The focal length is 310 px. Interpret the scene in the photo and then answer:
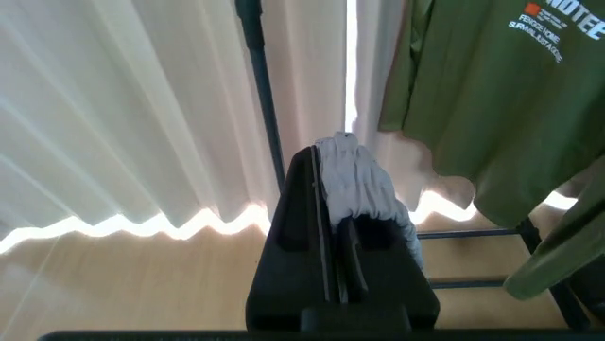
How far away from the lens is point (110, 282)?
3.435 feet

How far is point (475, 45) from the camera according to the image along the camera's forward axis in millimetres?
496

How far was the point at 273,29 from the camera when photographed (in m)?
0.62

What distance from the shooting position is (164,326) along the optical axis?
3.050 feet

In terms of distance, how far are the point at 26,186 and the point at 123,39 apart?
2.189 ft

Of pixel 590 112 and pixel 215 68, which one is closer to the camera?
pixel 590 112

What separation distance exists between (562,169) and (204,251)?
3.268 ft

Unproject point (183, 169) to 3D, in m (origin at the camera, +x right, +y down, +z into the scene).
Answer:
(-0.352, 0.000, 0.964)

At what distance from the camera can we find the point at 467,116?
1.848 feet

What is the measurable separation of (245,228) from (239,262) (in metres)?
0.13

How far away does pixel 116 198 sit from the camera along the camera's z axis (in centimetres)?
100.0

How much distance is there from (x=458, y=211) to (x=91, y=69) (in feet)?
3.65

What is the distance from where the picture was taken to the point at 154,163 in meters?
0.90

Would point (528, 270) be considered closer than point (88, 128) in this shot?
Yes

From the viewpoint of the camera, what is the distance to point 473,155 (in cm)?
61.8

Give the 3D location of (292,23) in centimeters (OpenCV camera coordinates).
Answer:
(-0.9, -29.3, 62.4)

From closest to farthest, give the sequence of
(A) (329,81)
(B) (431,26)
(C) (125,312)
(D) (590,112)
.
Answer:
(D) (590,112) → (B) (431,26) → (A) (329,81) → (C) (125,312)

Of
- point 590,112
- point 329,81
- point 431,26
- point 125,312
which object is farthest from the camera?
point 125,312

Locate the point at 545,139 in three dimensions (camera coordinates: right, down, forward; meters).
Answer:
(0.381, -0.045, 0.467)

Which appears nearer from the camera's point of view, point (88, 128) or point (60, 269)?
point (88, 128)

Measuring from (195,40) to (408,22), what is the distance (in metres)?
0.42

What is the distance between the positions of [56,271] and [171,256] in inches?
16.67

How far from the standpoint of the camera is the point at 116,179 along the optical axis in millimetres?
949
